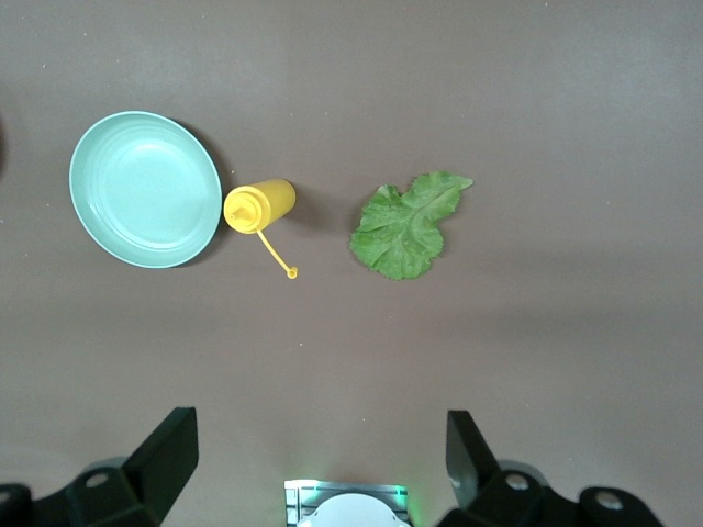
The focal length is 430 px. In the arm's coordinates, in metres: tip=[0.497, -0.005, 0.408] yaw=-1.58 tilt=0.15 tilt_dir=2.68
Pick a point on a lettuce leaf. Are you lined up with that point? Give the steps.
Lettuce leaf: pixel (405, 225)
Where the gripper would land: (362, 234)
Offset right in the image ≈ 0.055 m
Offset up in the image ≈ 0.012 m
Image right, in the arm's axes = (cos(yaw), sin(yaw)) = (cos(-1.58), sin(-1.58)) = (-0.009, -1.000)
Image up, in the arm's axes = (-sin(yaw), cos(yaw)) = (1.000, -0.009)
Move = offset right × image right + offset up × image up = 0.055 × (-0.009, -1.000) + 0.012 × (1.000, -0.009) = (0.012, -0.055) m
Goal = tip + move = (0.497, -0.005) + (0.012, -0.055) = (0.509, -0.060) m
Length of the move = √(0.012² + (-0.055)²) = 0.056 m
Lined up (within 0.02 m)? 0.056 ≥ 0.02, so no
